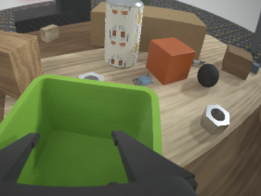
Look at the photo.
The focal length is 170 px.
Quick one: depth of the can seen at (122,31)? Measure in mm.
266 millimetres.
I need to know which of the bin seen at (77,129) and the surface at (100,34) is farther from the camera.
The surface at (100,34).
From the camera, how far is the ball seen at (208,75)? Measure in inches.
11 inches.
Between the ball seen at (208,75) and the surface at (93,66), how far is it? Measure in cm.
21 centimetres.
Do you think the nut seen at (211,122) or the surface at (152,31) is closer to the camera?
The nut seen at (211,122).
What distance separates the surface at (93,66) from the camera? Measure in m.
0.31 metres.
